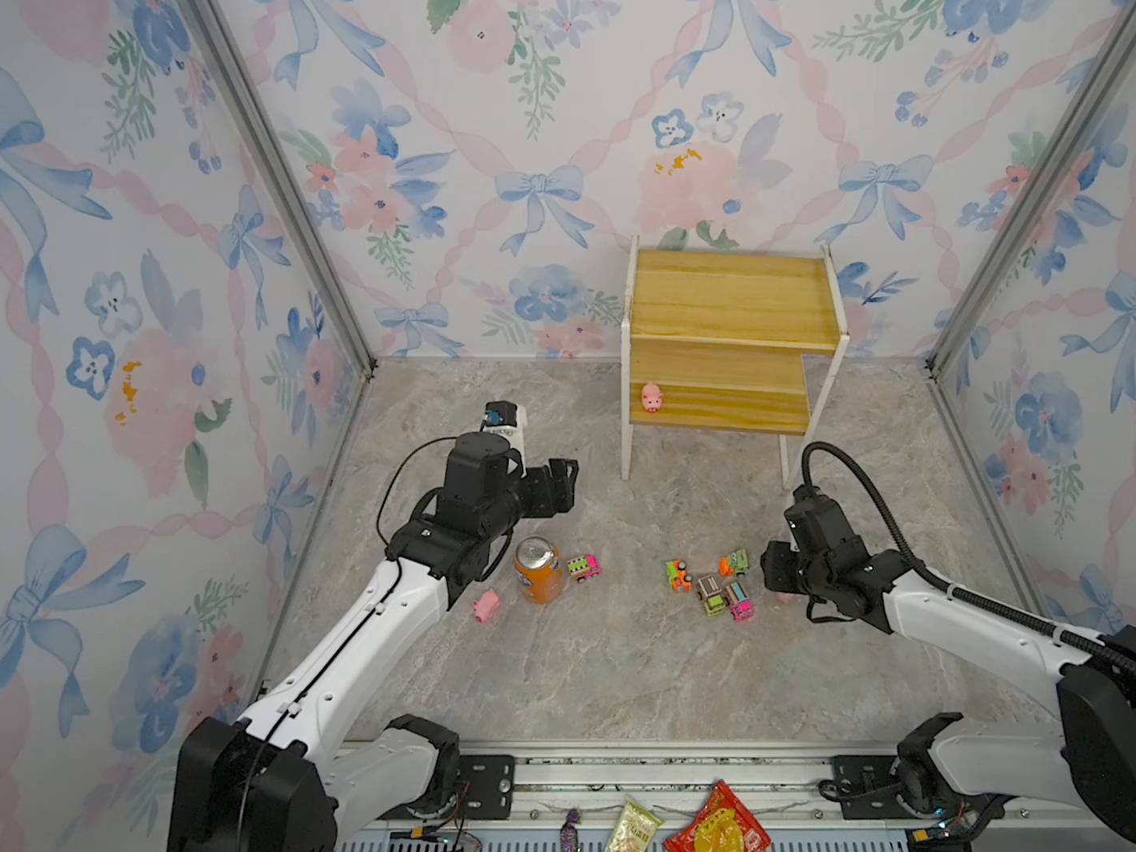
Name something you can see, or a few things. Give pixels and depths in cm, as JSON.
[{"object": "pink pig toy", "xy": [489, 602], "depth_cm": 89.1}, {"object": "grey green toy truck", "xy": [713, 595], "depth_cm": 88.8}, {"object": "wooden two-tier shelf", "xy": [751, 342], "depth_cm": 79.7}, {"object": "orange soda can", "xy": [537, 568], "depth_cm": 83.5}, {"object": "purple small bottle", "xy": [572, 814], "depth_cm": 73.5}, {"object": "pink green toy truck", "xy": [582, 567], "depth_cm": 91.7}]
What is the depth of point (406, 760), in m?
0.602
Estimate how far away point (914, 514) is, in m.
1.018
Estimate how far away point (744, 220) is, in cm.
102.8
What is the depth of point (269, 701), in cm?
43.5
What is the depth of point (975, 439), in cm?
117.0
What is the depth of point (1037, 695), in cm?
48.7
